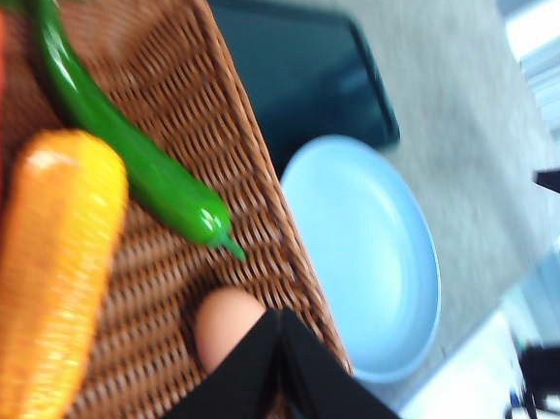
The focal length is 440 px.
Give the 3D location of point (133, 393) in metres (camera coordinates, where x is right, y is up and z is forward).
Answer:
(-0.078, -0.098, 0.235)

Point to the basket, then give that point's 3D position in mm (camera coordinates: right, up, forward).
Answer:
(190, 107), at (-57, 65, 282)

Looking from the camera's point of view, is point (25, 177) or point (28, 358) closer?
point (28, 358)

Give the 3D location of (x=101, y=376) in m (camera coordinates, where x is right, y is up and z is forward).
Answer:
(-0.091, -0.086, 0.226)

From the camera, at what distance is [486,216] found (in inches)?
23.28

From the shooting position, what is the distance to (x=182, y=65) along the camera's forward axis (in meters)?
0.279

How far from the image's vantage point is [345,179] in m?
0.414

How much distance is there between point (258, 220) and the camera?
27.2cm

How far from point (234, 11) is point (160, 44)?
4.78 inches

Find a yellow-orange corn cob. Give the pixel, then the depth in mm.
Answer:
(54,272), 182 mm

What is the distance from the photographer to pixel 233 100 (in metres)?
0.268

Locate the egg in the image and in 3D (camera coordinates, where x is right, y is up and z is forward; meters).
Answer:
[222,321], at (-0.032, -0.062, 0.244)

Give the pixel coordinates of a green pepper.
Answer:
[138, 155]

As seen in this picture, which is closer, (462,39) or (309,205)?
(309,205)

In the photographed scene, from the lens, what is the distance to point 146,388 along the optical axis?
0.787 feet

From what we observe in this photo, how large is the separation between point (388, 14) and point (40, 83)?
1.543 ft

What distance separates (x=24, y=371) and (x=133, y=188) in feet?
0.364

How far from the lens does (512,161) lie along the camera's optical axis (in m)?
0.711

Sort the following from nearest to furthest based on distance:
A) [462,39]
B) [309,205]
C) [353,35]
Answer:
[309,205]
[353,35]
[462,39]

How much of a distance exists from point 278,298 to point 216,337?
0.048m

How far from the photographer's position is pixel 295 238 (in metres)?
0.270
